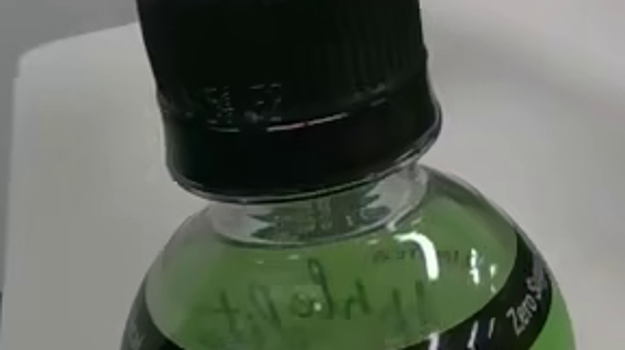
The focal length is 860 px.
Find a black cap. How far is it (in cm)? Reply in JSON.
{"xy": [306, 55], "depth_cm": 8.4}
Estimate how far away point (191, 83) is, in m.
0.087
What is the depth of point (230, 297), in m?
0.096
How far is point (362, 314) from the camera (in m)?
0.094
